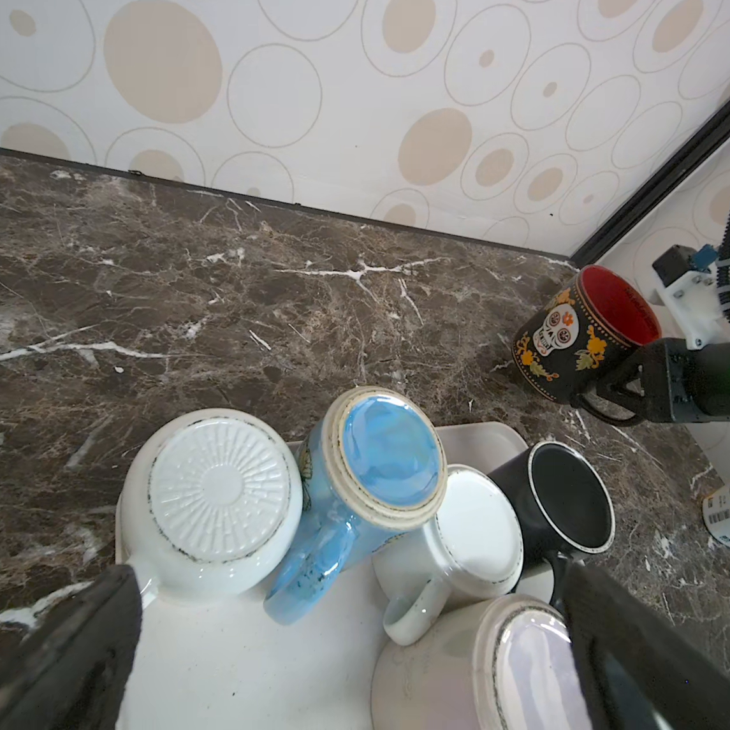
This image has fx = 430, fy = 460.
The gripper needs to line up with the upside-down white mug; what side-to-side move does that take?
Best guess: 6.9 centimeters left.
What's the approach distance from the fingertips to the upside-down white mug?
Around 11.0 centimeters forward.
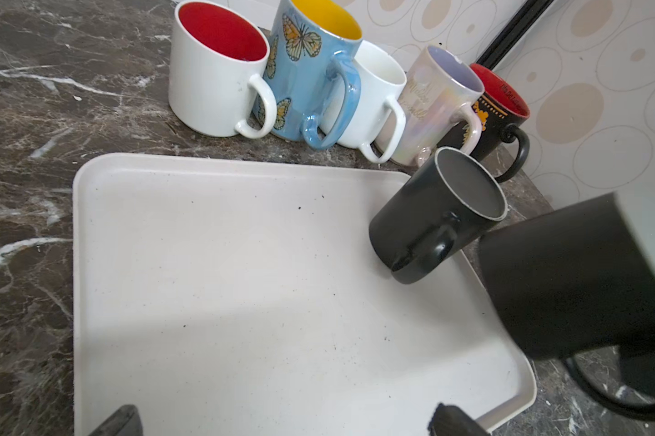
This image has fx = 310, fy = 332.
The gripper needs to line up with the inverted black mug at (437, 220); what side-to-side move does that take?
Best guess: 13.1 centimeters right.
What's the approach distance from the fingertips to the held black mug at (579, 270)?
Around 7.9 centimeters forward.
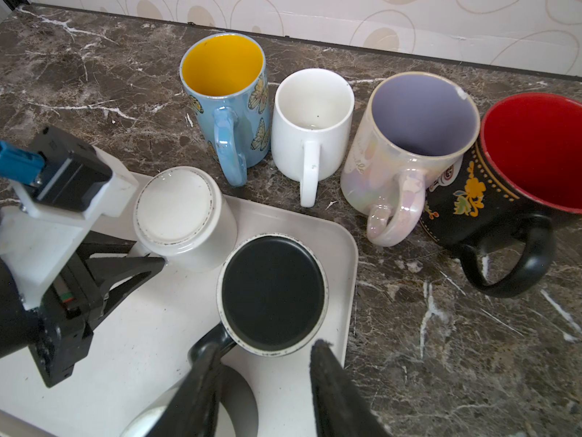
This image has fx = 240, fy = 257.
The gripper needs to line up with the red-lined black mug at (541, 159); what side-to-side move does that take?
Best guess: 26.3 centimeters right.
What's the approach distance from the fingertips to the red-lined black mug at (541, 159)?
Around 16.4 centimeters forward.
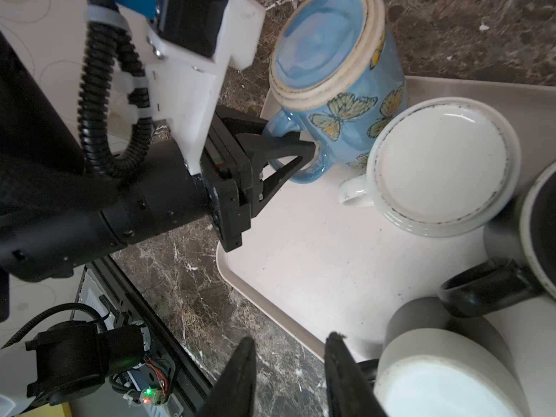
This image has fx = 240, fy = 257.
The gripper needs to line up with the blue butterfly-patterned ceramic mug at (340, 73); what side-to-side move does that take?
Best guess: 3.2 centimeters right.
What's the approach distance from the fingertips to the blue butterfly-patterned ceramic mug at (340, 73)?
Around 10.0 centimeters forward.
